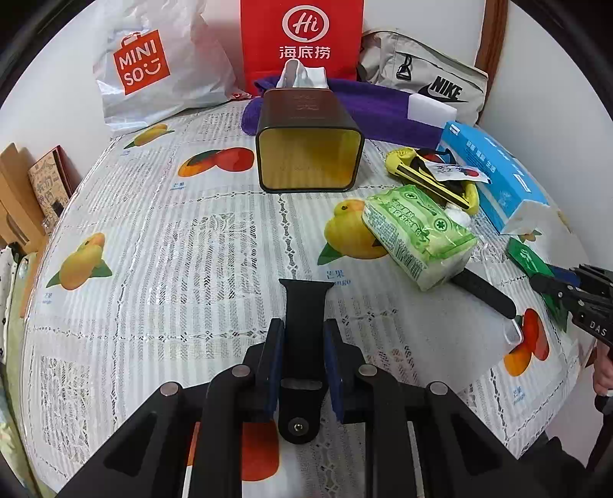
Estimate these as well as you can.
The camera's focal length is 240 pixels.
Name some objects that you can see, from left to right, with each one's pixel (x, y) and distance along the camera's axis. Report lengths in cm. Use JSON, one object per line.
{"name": "purple towel", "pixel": [255, 111], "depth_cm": 23.4}
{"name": "white foam block", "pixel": [425, 110], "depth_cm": 28.2}
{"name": "small white packet", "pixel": [442, 172], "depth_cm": 19.4}

